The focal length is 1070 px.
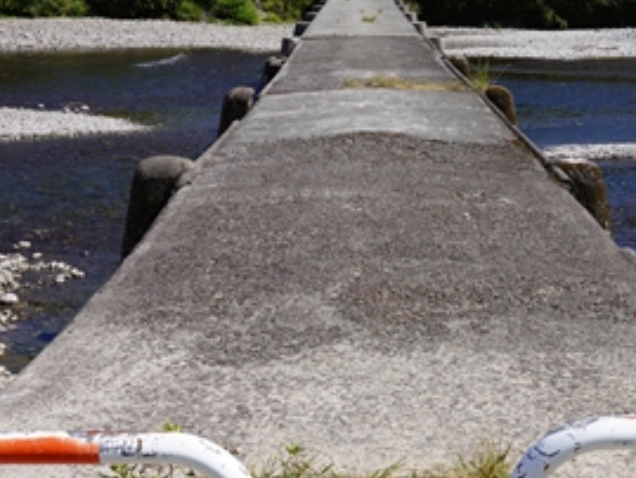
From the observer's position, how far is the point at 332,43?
16.5 meters

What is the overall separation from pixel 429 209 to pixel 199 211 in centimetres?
133

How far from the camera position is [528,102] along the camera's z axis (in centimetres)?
1864

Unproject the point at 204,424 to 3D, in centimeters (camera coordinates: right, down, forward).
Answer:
(-36, 59, 342)

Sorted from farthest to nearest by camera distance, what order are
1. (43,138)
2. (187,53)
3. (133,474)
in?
(187,53), (43,138), (133,474)

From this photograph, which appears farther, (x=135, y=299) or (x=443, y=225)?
(x=443, y=225)

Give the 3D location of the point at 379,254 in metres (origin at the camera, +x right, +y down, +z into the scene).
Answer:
(0.31, 0.08, 5.29)

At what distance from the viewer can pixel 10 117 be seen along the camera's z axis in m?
16.8

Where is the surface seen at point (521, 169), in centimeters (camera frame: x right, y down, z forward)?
(140, -48, 728)

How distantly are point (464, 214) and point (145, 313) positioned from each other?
222cm

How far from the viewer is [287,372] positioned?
3.83 metres

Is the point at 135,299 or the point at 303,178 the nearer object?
the point at 135,299

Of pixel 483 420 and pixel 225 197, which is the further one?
pixel 225 197

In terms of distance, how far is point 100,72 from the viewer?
926 inches

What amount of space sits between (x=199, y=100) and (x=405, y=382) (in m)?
16.3

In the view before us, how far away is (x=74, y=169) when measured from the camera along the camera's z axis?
43.4ft

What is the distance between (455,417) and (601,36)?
91.6ft

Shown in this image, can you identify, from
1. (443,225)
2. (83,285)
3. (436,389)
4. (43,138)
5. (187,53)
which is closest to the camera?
(436,389)

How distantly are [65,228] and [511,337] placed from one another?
23.2 feet

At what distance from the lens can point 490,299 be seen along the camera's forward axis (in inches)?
181

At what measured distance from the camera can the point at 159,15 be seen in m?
34.0

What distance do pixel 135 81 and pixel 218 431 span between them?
63.2 feet

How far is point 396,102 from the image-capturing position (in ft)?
33.6
